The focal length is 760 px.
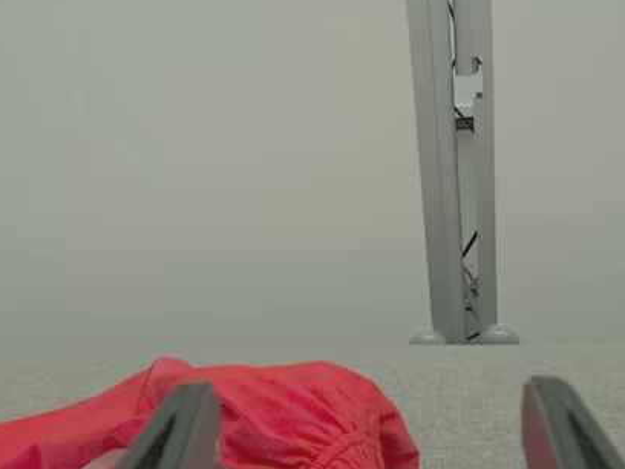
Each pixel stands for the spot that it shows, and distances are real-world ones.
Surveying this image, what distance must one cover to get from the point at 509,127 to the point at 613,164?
100 mm

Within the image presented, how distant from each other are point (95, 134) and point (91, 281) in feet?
0.526

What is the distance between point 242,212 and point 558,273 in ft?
1.043

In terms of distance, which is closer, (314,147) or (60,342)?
(314,147)

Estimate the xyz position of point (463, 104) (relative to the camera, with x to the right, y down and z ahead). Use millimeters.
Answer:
(137, -116, 703)

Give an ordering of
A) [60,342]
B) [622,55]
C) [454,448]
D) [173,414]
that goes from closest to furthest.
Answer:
[173,414] → [454,448] → [622,55] → [60,342]

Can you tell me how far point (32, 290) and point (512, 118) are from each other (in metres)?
0.541

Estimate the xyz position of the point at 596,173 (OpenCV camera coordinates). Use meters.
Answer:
(0.259, -0.055, 0.689)

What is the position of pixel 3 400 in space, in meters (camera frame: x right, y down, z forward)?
(-0.186, 0.100, 0.456)

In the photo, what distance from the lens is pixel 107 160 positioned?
78.5 cm

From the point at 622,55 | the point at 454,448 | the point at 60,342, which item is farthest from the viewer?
the point at 60,342

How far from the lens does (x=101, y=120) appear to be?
773 mm

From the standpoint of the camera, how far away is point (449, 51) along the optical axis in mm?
693

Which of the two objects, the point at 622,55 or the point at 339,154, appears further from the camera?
the point at 339,154

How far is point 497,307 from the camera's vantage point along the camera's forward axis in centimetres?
75.7

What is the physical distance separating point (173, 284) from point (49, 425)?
48.2 cm

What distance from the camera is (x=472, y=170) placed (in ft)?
2.365

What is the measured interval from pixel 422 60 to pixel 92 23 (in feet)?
1.008

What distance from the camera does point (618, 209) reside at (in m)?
0.694

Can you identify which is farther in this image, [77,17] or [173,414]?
[77,17]

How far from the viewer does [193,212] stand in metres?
0.783

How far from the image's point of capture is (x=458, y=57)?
2.277ft

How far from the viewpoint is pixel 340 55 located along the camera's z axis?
2.313ft
